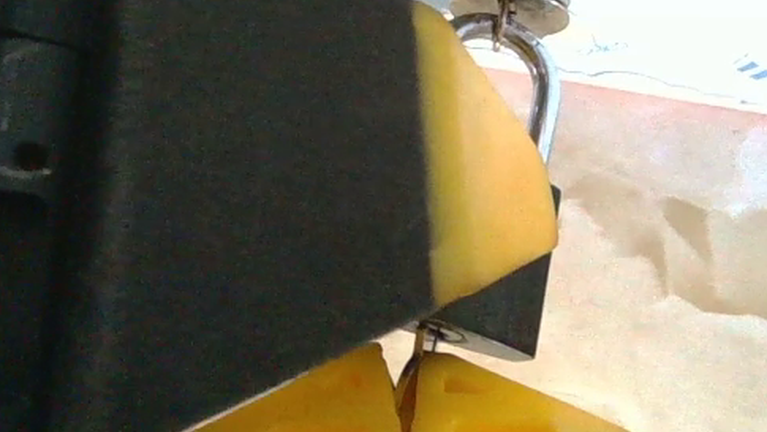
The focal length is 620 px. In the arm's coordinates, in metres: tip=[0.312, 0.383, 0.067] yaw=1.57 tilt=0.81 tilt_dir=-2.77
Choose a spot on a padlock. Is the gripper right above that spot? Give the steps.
Padlock: pixel (506, 310)
Where the gripper would land: (401, 385)
Gap right in the picture ≈ 0.017 m
Gap up in the picture ≈ 0.010 m
Picture right, in the arm's axes = (cos(yaw), sin(yaw)) = (cos(1.57), sin(1.57)) = (0.001, 1.000)
Picture up, in the arm's axes = (-sin(yaw), cos(yaw)) = (-1.000, 0.001)
Move = gap right · picture right + gap up · picture up = 0.017 · (0.001, 1.000) + 0.010 · (-1.000, 0.001) = (-0.010, 0.017) m
Goal = tip + move = (0.312, 0.383) + (-0.010, 0.017) = (0.302, 0.400) m
Distance to move = √((-0.010)² + 0.017²) = 0.01972 m
Lined up (within 0.02 m)? 0.01972 < 0.02, so yes
